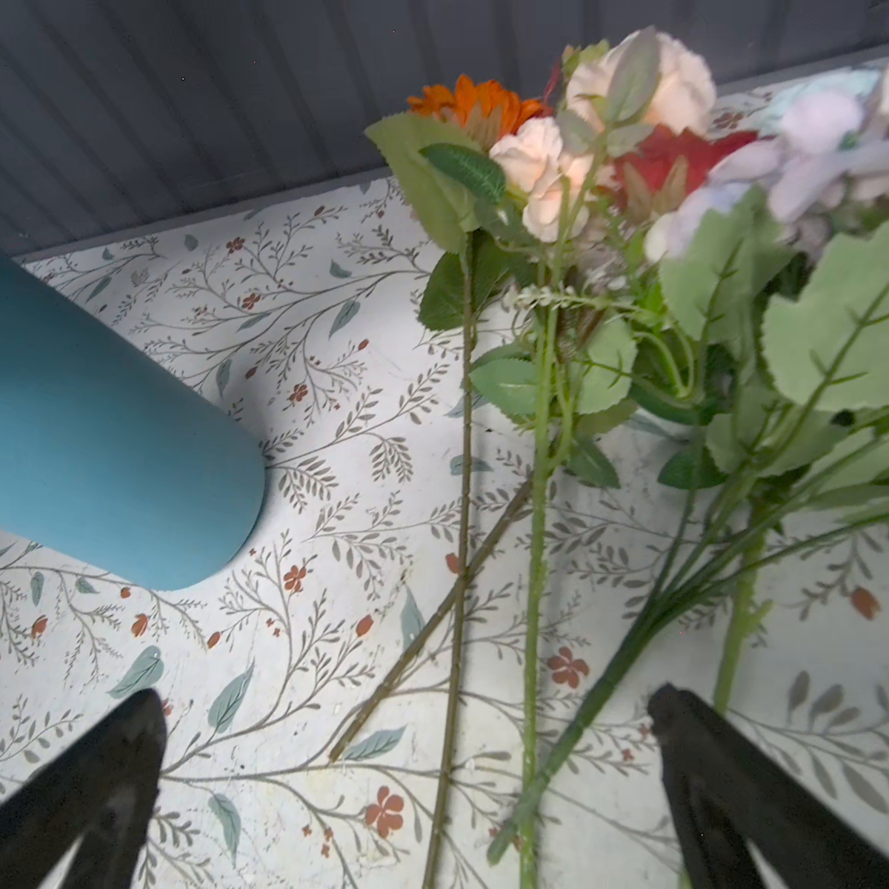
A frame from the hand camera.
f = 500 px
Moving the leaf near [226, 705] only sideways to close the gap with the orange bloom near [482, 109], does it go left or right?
Right
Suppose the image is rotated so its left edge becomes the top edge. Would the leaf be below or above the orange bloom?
Above
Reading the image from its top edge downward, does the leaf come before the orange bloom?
No
